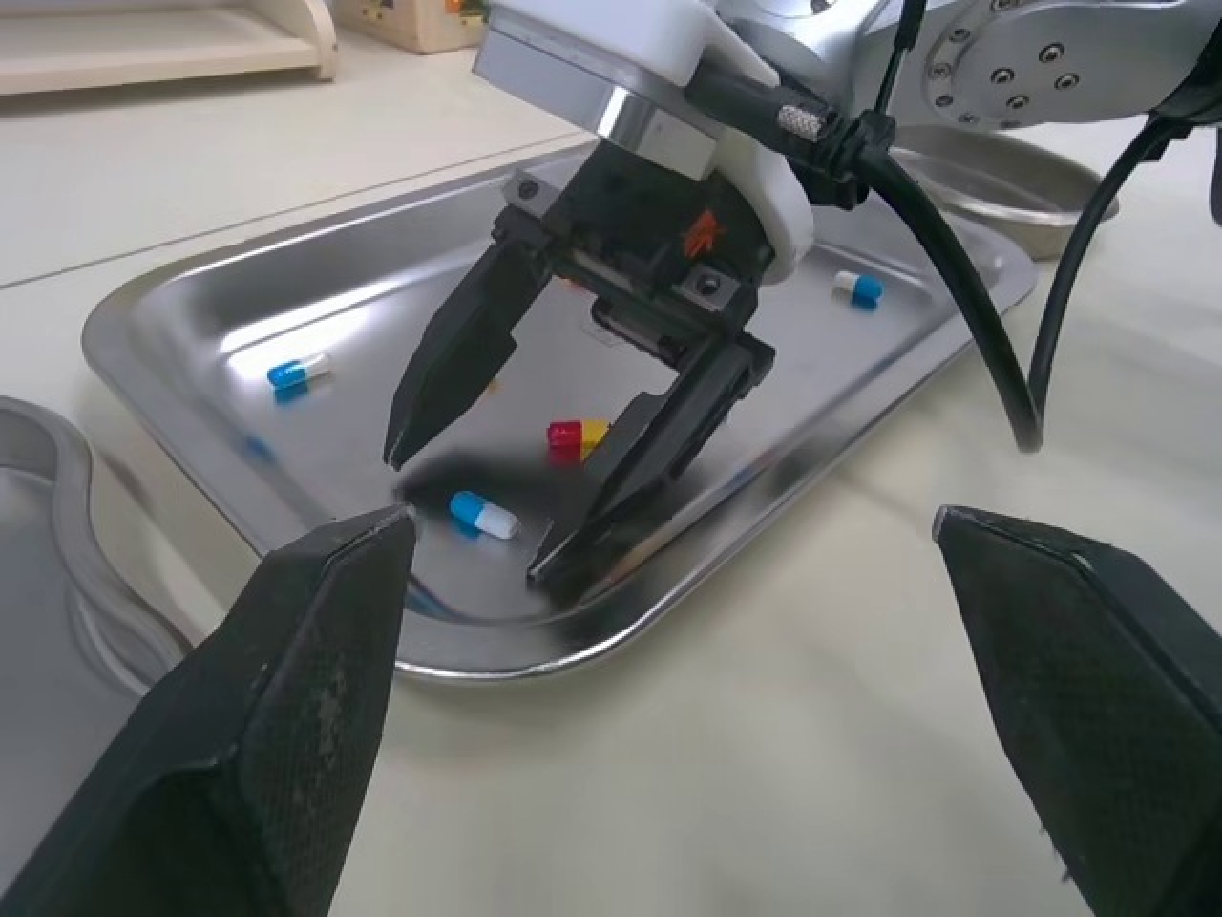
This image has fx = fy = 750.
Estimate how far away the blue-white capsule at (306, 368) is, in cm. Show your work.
Physical size ≈ 1.9 cm
Edge pixels: (270, 381), (328, 361)
Size in pixels = √((328 − 270)² + (381 − 361)²) = 61 px
Depth = focal length × physical size / size in pixels = 750 × 1.9 / 61 = 23.4 cm
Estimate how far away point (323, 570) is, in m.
0.073
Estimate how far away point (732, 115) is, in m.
0.131
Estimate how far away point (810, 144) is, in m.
0.127
